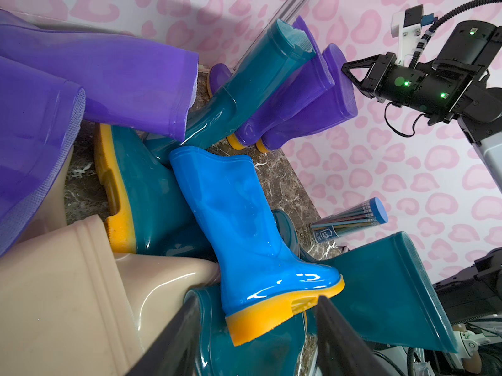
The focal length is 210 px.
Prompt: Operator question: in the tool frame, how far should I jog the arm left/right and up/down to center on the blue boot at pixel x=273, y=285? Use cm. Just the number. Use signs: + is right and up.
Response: [2.0, -12.6]

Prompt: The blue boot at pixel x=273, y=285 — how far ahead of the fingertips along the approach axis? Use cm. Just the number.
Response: 11.5

